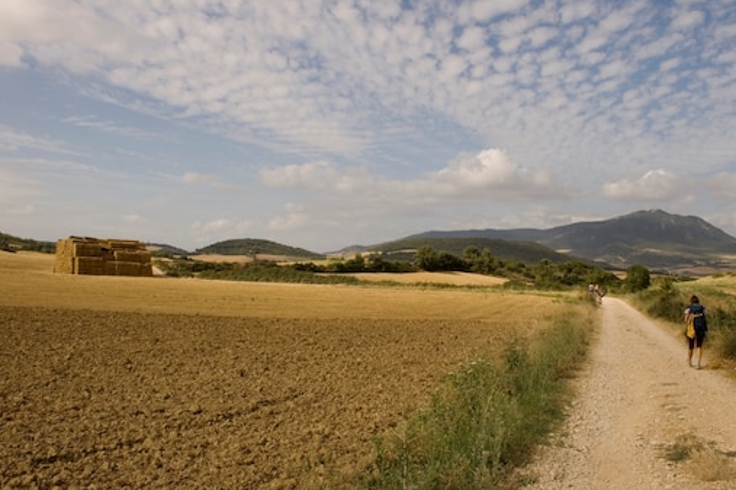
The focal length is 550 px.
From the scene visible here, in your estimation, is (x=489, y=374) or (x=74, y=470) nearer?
(x=74, y=470)

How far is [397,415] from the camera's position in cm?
1222

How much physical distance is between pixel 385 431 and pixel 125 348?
43.3 feet

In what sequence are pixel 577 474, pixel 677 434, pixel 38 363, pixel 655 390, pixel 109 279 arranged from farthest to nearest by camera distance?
pixel 109 279 > pixel 38 363 > pixel 655 390 > pixel 677 434 > pixel 577 474

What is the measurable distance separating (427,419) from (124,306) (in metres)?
31.2

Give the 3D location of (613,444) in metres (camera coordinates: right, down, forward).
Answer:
(4.14, 3.38, 9.23)

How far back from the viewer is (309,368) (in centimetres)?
1795

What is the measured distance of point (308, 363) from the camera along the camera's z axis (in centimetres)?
1904

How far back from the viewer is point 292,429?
430 inches

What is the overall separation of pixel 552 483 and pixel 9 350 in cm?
1817

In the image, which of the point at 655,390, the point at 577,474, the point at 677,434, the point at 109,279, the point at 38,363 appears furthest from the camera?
the point at 109,279

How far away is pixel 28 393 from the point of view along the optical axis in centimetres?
1306

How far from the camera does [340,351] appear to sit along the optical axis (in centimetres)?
2211

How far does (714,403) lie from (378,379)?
869cm

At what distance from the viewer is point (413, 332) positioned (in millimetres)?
29703

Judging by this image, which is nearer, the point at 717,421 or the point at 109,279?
the point at 717,421

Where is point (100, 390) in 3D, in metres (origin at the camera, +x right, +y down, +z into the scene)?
(-6.75, 3.70, 13.79)

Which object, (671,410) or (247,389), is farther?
(247,389)

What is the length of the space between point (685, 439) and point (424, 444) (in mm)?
4337

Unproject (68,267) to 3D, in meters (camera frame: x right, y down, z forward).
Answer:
(-37.21, 2.86, 68.05)

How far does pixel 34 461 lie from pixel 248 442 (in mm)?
3442

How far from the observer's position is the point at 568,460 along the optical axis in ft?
27.8

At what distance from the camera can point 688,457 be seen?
812cm
